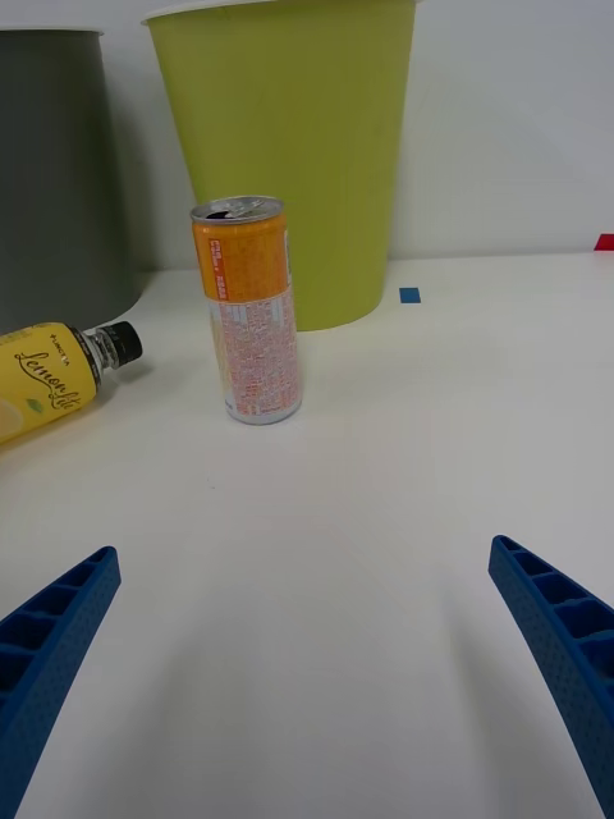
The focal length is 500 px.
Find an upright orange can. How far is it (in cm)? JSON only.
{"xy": [252, 311], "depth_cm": 28.3}
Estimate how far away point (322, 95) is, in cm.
33.0
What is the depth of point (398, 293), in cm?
49.7
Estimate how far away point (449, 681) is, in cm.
19.0
